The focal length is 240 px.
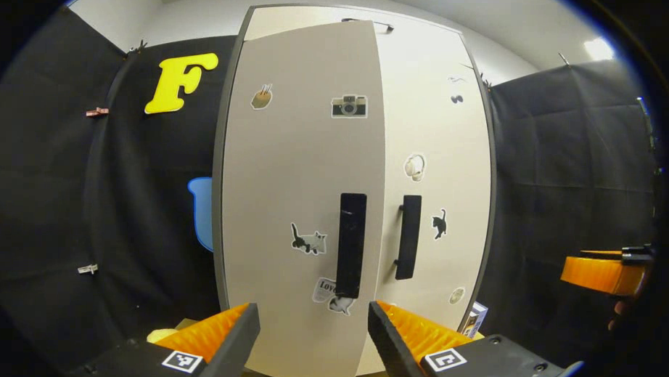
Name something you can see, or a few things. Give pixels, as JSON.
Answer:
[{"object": "pale shoe cabinet", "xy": [357, 13]}]

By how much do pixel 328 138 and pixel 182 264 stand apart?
81.0 centimetres

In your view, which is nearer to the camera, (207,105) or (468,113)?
(468,113)

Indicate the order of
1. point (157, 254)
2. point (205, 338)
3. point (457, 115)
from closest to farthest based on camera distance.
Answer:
point (205, 338) < point (457, 115) < point (157, 254)

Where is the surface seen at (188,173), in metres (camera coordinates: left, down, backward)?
(0.538, -0.066, -0.736)

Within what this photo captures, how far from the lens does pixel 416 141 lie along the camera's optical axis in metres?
0.316

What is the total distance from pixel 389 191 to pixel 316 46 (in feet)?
0.955

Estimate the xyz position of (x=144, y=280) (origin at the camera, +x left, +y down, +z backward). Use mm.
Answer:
(753, 420, -627)

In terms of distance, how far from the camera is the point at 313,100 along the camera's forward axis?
0.319 meters

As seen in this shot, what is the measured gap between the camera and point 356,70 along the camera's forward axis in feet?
1.001

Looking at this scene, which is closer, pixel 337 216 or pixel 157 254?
pixel 337 216

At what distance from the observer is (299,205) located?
0.319m

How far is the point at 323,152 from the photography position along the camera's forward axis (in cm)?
31.3

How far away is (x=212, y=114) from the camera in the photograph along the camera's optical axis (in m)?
0.762

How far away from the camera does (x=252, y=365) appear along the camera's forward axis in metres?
0.344

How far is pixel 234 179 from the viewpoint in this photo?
341mm

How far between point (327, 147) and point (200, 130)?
68.6cm

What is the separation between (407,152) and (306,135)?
0.144 m
